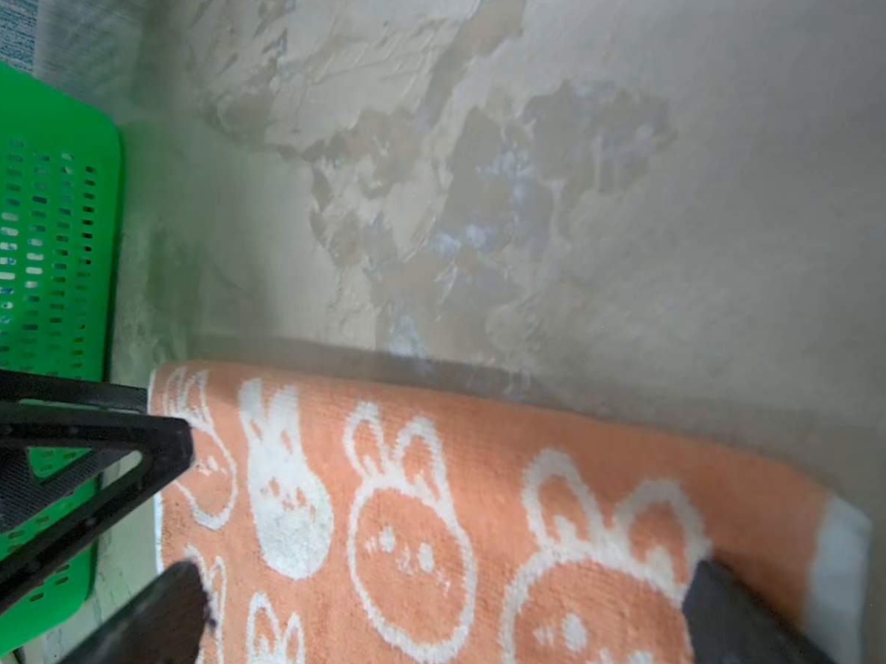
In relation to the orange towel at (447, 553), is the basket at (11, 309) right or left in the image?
Left.
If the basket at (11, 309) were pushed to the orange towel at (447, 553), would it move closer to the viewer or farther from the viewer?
Closer.
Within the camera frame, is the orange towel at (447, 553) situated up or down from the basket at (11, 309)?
Down.
